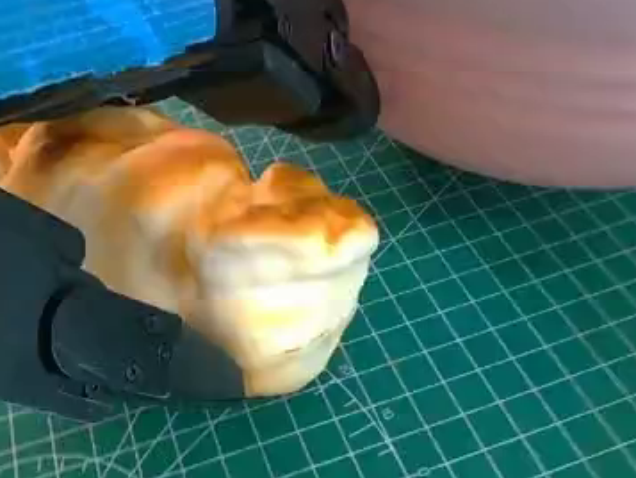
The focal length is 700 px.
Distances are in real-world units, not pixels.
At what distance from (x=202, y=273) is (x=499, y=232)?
0.351ft

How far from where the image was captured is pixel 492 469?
16.0 cm

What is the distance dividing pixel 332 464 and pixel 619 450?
64 millimetres

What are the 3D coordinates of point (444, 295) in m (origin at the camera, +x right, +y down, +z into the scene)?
(0.033, 0.015, 0.193)

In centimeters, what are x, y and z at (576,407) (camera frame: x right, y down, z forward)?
(6.0, 4.0, 17.1)

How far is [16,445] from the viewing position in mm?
161

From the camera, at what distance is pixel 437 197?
8.61 inches

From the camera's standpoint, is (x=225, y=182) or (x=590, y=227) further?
(x=590, y=227)

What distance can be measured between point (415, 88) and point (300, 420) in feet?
0.27

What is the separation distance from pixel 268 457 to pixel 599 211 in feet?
0.40

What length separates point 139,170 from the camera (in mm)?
135

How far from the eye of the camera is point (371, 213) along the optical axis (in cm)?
21.4

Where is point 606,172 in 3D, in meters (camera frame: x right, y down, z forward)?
(0.062, -0.014, 0.159)

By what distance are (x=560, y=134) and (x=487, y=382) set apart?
0.06m

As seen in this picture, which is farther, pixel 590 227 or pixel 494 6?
pixel 590 227

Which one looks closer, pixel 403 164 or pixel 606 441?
pixel 606 441

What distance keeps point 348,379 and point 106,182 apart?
0.259 feet

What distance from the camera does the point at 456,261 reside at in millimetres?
202

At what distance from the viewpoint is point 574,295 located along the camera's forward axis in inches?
7.62

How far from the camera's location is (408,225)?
0.21m

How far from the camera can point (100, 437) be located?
163 mm
